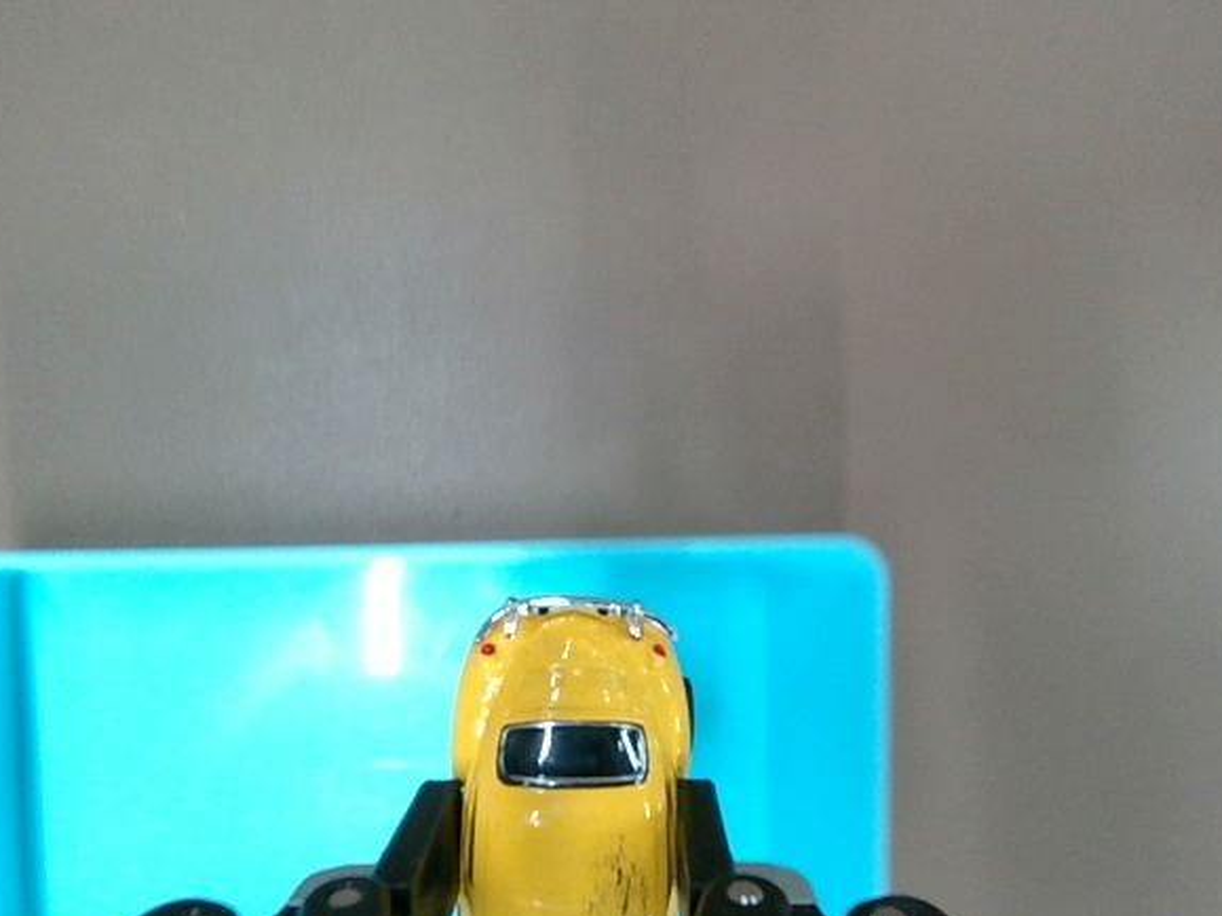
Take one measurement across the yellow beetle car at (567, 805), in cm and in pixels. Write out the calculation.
True size ~ 3.8 cm
Endpoints: (463, 805), (674, 805)
Size in pixels = 674 - 463 = 211 px
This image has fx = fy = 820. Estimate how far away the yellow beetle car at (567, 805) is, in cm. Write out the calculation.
Distance = focal length * true size / size in pixels = 820 * 3.8 / 211 = 14.8 cm
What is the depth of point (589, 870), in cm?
13.9
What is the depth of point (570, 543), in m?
0.333
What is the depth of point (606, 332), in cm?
33.3
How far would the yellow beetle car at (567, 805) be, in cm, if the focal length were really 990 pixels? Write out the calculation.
Distance = focal length * true size / size in pixels = 990 * 3.8 / 211 = 17.8 cm
